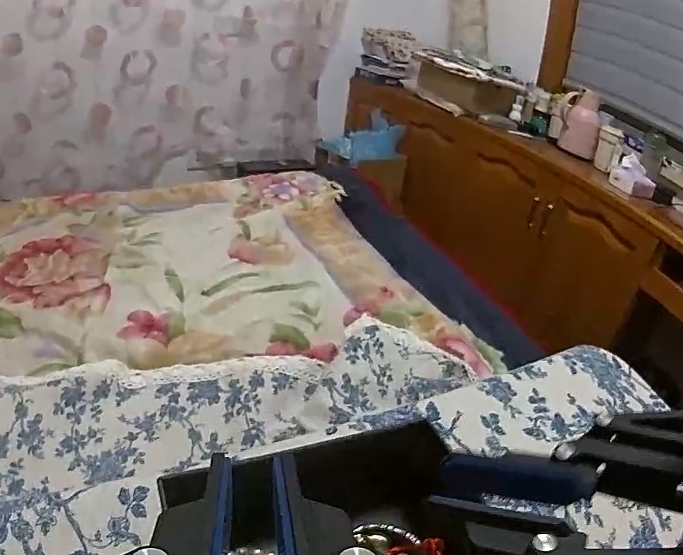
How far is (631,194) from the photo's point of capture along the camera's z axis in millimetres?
1226

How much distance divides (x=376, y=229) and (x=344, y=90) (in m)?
1.212

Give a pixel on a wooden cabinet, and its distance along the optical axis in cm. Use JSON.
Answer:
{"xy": [549, 216], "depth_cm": 138.7}

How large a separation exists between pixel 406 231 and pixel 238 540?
3.480 ft

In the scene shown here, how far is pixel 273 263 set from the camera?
3.216 ft

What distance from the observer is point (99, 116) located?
1622 millimetres

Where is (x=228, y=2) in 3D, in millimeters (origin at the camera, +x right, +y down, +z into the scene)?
(-389, -1115, 1649)

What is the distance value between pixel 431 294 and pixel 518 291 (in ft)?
2.224

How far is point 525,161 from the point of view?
143.9 centimetres

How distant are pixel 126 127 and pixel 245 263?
1.137 metres

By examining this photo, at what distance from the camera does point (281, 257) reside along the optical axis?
1.005 m

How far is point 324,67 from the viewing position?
2003 millimetres

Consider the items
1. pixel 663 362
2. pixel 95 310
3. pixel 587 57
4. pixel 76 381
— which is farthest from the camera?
pixel 587 57

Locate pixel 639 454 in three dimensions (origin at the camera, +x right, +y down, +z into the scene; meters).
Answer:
(0.113, 0.058, 0.142)

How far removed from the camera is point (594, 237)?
1260 millimetres

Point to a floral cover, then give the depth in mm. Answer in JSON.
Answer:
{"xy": [115, 279], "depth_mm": 842}

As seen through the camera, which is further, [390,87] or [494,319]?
[390,87]

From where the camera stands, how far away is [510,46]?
5.954ft

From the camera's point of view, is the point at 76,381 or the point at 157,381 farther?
the point at 157,381
